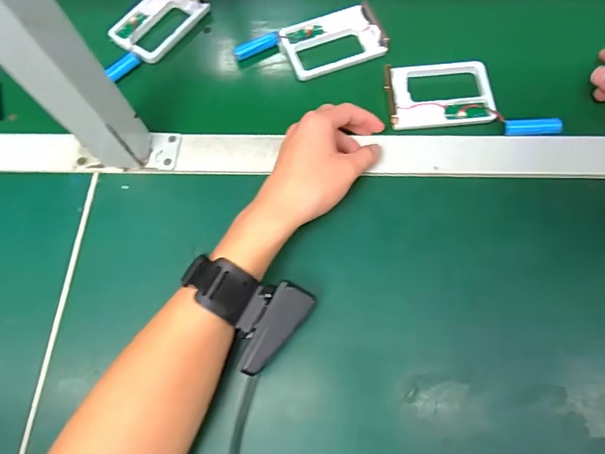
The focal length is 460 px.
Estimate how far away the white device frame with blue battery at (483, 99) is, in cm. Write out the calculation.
Opposite edges: (390, 112), (562, 121)
Actual span: about 16.3 cm
Apparent span = sqrt((562 - 390)^2 + (121 - 112)^2) = 172 px
Distance from the camera = focal length * actual span / apparent span = 460 * 16.3 / 172 = 43.6 cm
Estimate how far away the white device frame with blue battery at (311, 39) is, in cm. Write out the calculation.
Opposite edges: (238, 61), (376, 18)
Actual span: about 15.2 cm
Apparent span = sqrt((376 - 238)^2 + (61 - 18)^2) = 145 px
Distance from the camera = focal length * actual span / apparent span = 460 * 15.2 / 145 = 48.2 cm
